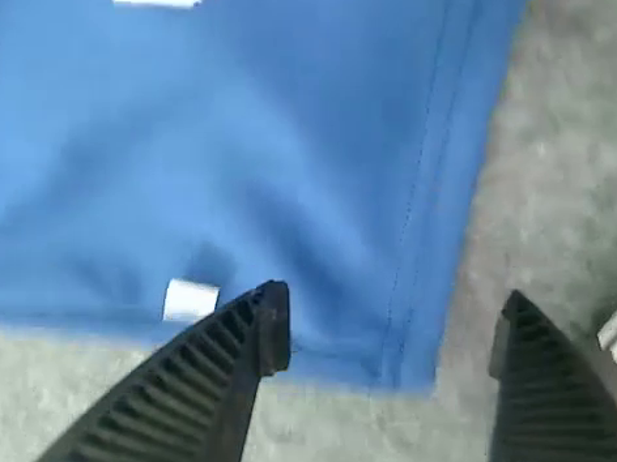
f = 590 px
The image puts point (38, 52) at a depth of sixteen centimetres.
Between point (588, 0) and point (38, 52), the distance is fourteen centimetres.
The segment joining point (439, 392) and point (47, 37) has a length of seventeen centimetres.
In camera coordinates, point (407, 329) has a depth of nineteen centimetres.
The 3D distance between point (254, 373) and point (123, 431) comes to three centimetres.
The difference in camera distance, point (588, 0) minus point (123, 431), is five centimetres.
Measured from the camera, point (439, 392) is twenty-one centimetres away.
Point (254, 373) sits twelve centimetres from the camera.
